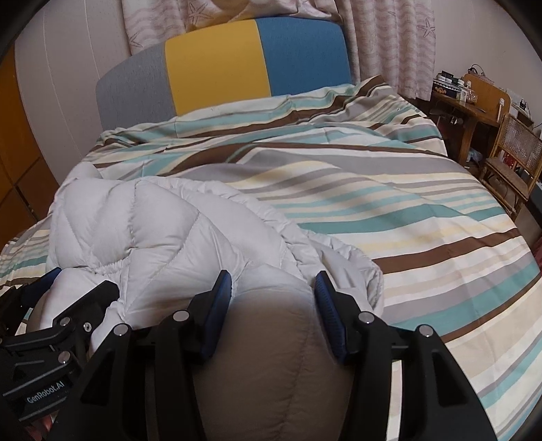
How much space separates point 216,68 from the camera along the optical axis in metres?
0.643

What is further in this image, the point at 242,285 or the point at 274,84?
the point at 274,84

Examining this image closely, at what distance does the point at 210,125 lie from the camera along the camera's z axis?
2.249 feet

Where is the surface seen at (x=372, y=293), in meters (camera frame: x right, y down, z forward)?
(0.069, 0.049, 0.128)

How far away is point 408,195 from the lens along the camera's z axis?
0.684 ft

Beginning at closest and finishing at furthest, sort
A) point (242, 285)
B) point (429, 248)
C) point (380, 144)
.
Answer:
point (242, 285)
point (429, 248)
point (380, 144)

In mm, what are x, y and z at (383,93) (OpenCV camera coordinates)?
(388, -442, 565)

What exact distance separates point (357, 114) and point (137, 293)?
751mm

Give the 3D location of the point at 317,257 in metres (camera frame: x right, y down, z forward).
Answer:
(0.030, 0.024, 0.137)

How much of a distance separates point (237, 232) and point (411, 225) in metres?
0.178

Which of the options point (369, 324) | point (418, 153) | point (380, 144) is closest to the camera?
point (369, 324)

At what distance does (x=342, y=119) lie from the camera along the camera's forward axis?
2.046 ft

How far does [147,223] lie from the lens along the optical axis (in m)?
0.110

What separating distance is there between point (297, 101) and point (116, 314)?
2.677ft

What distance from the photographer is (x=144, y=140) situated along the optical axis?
2.154 feet

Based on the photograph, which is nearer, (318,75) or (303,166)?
(303,166)

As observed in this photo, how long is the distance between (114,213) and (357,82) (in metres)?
1.062

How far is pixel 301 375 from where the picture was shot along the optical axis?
68 mm

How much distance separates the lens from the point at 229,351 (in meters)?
0.075

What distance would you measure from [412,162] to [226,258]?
321 millimetres

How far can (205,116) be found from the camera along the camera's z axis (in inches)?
27.22

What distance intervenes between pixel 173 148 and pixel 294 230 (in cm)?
55.2

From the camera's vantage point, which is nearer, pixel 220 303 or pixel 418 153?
pixel 220 303
